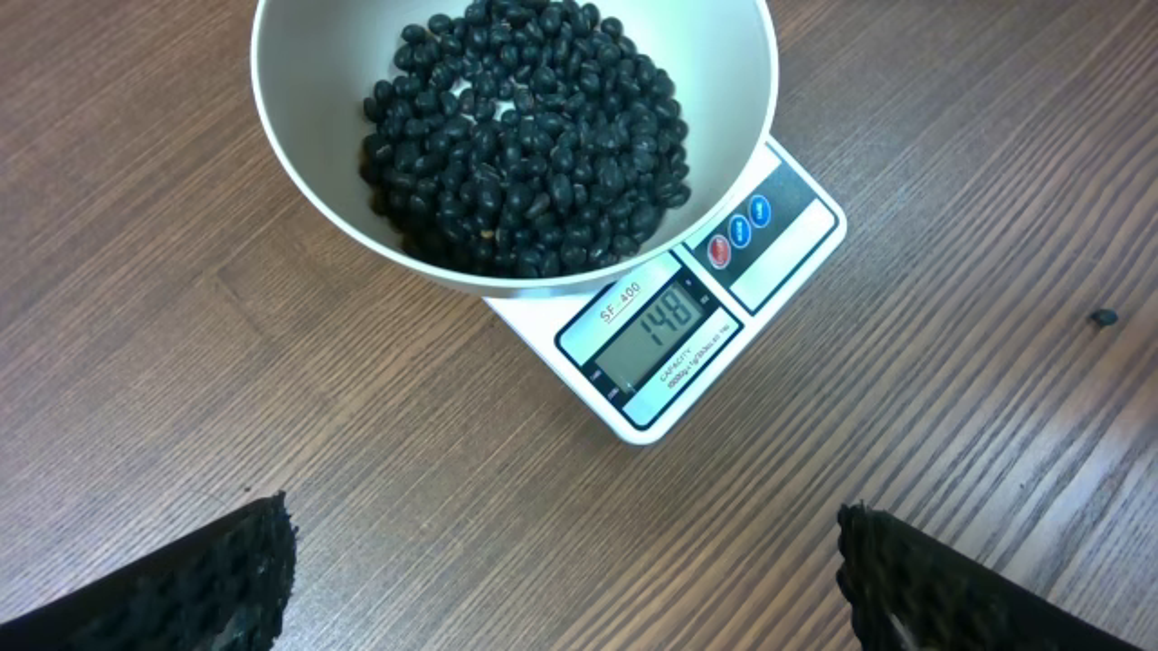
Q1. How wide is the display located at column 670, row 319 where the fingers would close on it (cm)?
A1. I'd estimate 2.1 cm.

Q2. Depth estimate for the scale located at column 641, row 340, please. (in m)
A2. The scale located at column 641, row 340 sits about 0.255 m away.

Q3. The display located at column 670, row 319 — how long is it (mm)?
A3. About 51 mm, I think.

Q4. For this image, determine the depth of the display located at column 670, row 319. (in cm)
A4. Estimated at 25.8 cm.

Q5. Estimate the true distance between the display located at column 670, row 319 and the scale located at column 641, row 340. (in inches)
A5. It's about 0.7 in.

